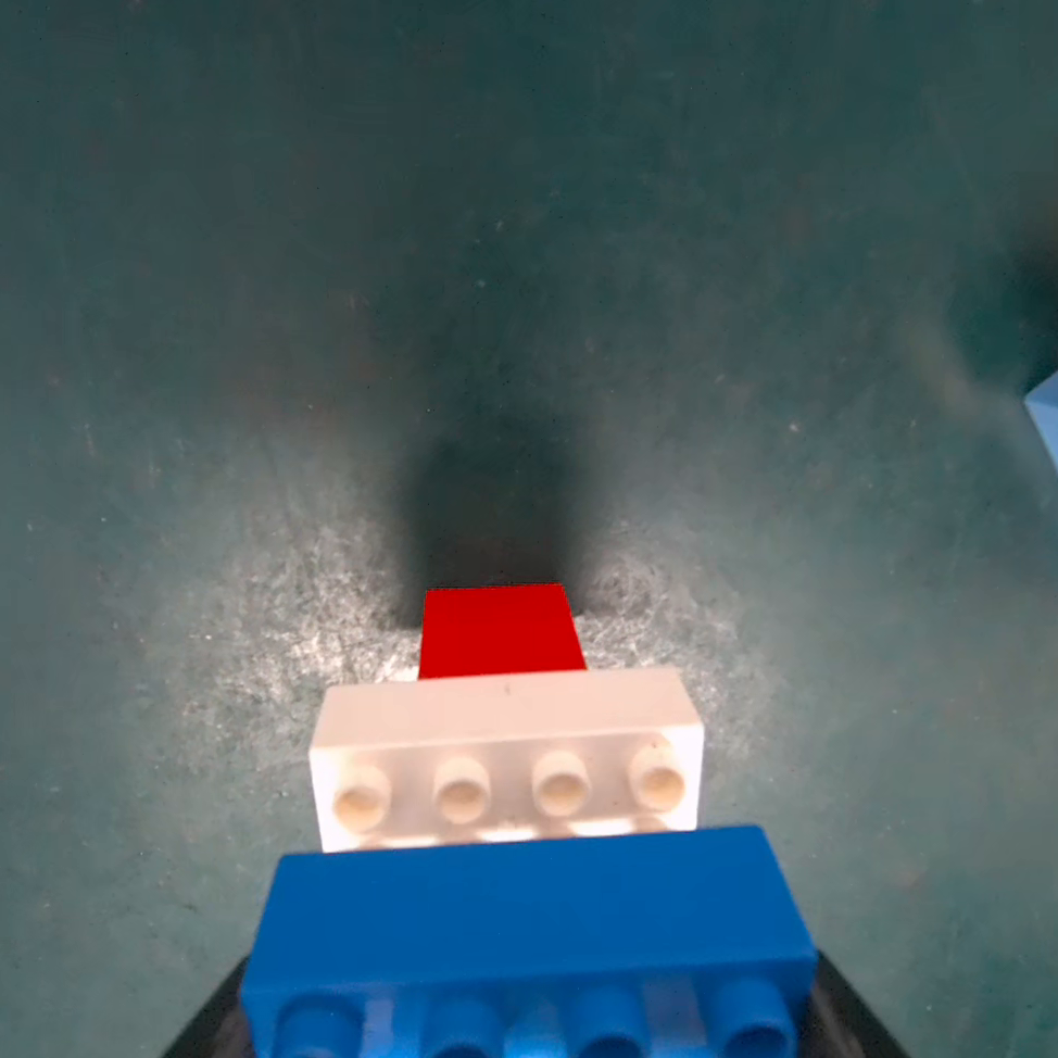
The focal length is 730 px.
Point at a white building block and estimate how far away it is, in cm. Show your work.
Position in the image: (500, 757)
Endpoints: (311, 769), (701, 745)
Span in pixels = sqrt((701 - 311)**2 + (769 - 745)**2) = 391 px
Real span ~ 5.9 cm
Depth = focal length * real span / span in pixels = 730 * 5.9 / 391 = 11.0 cm
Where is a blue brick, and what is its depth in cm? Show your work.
Position in the image: (492, 1002)
Endpoints: (252, 1028), (807, 993)
Span in pixels = sqrt((807 - 252)**2 + (1028 - 993)**2) = 556 px
Real span ~ 6.0 cm
Depth = focal length * real span / span in pixels = 730 * 6.0 / 556 = 7.9 cm
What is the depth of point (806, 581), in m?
0.17
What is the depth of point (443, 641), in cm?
14.1
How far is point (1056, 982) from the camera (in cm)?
22.4
